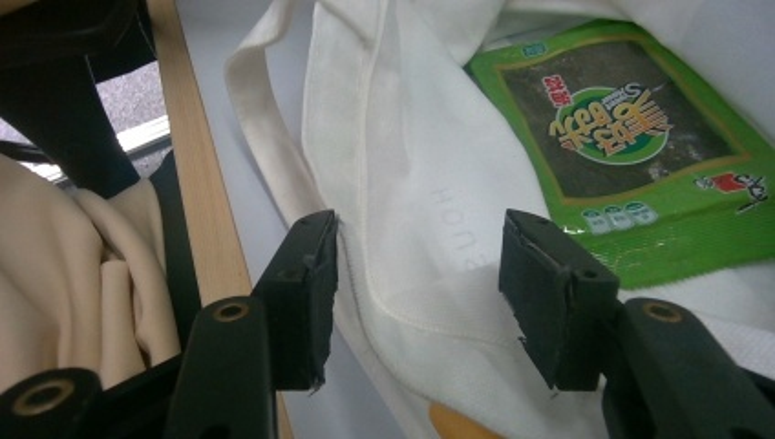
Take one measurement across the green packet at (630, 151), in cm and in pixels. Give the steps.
Real size ≈ 15.0 cm
Opposite edges: (523, 44), (741, 263)
Size in pixels = √((741 − 523)² + (263 − 44)²) = 309 px
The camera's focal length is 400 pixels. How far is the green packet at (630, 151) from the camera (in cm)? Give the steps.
Depth = focal length × real size ÷ size in pixels = 400 × 15.0 ÷ 309 = 19.4 cm
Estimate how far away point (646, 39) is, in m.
0.218
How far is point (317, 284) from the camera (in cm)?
8.0
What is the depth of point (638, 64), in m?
0.212
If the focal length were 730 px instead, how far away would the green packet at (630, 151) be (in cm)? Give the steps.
Depth = focal length × real size ÷ size in pixels = 730 × 15.0 ÷ 309 = 35.4 cm
